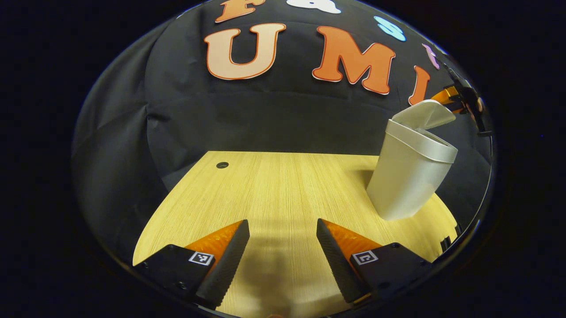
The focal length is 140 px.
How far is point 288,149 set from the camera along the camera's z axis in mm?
627

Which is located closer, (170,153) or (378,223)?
(378,223)

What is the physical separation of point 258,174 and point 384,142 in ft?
1.439

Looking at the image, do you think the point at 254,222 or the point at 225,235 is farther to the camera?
the point at 254,222

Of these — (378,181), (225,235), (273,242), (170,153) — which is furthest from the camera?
(170,153)

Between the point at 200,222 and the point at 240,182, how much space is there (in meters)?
0.209

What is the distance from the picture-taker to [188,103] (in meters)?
0.422

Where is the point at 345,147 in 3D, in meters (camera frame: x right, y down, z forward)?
(0.305, -0.077, 0.633)

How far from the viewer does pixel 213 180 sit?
0.461m

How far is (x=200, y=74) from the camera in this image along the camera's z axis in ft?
1.177

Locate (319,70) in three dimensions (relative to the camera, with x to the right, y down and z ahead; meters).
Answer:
(0.134, -0.368, 0.396)

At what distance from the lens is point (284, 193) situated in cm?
42.6

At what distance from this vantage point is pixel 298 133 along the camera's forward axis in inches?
22.49

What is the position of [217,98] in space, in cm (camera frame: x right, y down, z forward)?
(-24.1, -26.5, 44.0)

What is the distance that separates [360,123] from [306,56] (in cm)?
39.5

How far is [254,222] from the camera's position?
320 mm

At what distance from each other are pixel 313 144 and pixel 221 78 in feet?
1.608

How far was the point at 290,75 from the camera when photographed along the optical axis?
0.410m

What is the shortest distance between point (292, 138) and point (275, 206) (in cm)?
33.7

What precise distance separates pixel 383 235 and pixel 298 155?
49.0cm

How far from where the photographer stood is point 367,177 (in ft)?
1.658

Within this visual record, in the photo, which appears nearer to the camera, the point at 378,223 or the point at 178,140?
the point at 378,223

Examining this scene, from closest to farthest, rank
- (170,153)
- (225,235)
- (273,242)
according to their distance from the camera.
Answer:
1. (225,235)
2. (273,242)
3. (170,153)
